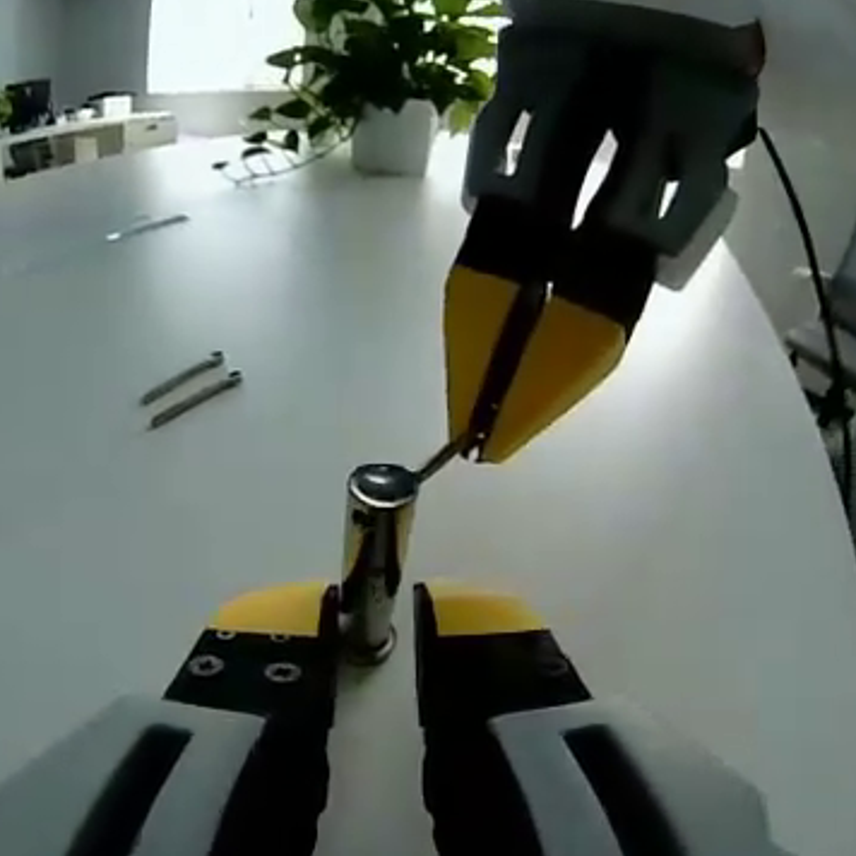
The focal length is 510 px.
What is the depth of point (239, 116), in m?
3.136
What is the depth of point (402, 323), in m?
0.303
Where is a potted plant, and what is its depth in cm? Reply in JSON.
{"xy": [385, 63], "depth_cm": 66.2}
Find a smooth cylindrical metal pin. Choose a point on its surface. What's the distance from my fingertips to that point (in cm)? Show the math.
Where the fingertips would meet: pixel (379, 598), depth ≈ 11.6 cm
Smooth cylindrical metal pin: pixel (385, 489), depth ≈ 9.8 cm
Forward = object depth − fingertip depth = 9.8 − 11.6 = -1.8 cm
Right of the fingertips ≈ 0.1 cm
Down from the fingertips ≈ -3.3 cm
Straight-line distance = √(forward² + right² + down²) = √((-1.8)² + 0.1² + (-3.3)²) = 3.8 cm
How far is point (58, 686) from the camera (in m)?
0.097
